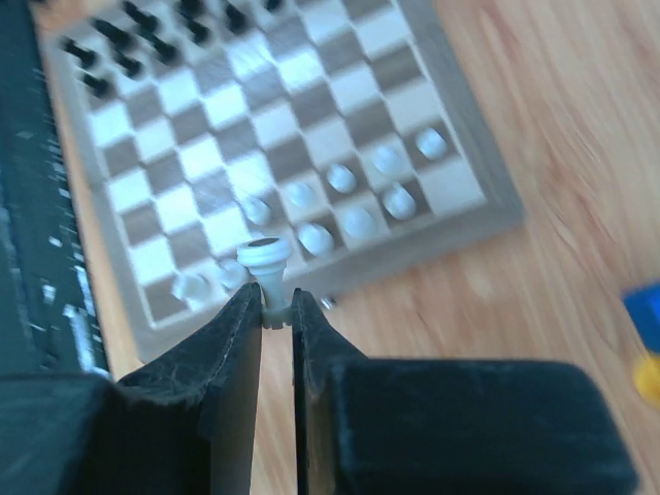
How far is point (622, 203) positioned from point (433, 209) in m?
0.13

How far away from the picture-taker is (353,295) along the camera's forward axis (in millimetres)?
327

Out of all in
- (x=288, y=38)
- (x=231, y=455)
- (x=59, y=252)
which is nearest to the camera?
(x=231, y=455)

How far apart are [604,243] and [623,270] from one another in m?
0.02

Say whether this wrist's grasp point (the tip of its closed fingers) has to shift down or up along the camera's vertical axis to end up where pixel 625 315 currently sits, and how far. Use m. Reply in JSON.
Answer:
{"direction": "down", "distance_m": 0.027}

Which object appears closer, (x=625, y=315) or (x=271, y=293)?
(x=271, y=293)

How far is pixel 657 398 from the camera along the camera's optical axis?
0.28 m

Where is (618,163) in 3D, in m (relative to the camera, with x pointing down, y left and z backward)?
(-0.057, -0.193, -0.311)

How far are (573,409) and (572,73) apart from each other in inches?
13.73

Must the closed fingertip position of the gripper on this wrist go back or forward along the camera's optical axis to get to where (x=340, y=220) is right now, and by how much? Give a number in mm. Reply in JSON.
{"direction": "forward", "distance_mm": 159}

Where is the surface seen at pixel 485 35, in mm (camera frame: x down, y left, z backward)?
(-154, -112, -329)

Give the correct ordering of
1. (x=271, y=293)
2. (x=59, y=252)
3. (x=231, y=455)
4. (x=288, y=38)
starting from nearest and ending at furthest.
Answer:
(x=231, y=455)
(x=271, y=293)
(x=288, y=38)
(x=59, y=252)

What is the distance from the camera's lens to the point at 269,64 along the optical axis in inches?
12.71

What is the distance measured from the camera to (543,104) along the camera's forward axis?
320 millimetres

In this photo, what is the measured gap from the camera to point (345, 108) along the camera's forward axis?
0.31 metres

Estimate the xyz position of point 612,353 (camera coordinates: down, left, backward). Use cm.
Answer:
(6.9, -18.3, -30.2)

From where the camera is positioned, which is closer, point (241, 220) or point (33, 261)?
point (241, 220)

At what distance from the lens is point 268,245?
13.4 cm

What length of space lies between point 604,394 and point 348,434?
1.089ft

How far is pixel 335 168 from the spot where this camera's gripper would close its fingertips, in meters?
0.18

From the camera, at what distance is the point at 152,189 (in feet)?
1.08

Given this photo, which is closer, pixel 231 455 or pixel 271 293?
pixel 231 455

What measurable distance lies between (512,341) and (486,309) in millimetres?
27

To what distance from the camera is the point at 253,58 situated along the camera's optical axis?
325 millimetres

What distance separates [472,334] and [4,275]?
0.39 meters

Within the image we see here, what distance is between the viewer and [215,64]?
32.9cm

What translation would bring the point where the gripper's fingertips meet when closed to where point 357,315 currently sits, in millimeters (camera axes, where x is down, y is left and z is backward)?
(32, -37, -177)
